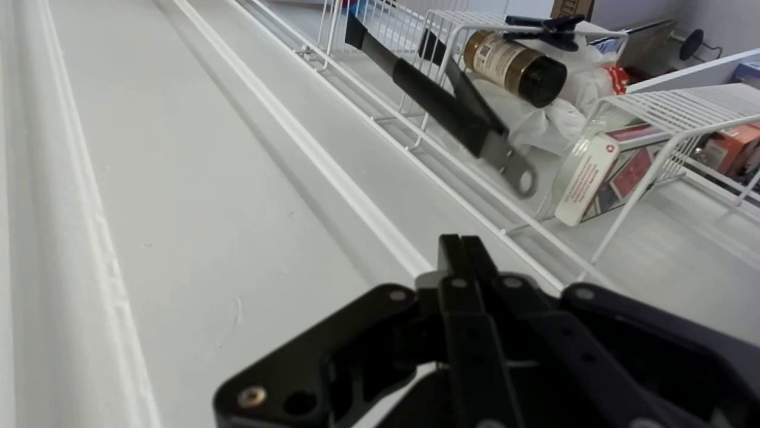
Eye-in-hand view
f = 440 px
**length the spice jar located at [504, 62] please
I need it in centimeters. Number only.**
10.8

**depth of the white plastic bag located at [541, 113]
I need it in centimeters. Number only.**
42.7

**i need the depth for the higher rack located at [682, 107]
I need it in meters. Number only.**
0.313

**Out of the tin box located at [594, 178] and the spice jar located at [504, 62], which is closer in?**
tin box

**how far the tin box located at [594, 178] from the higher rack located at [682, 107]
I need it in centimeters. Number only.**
10.0

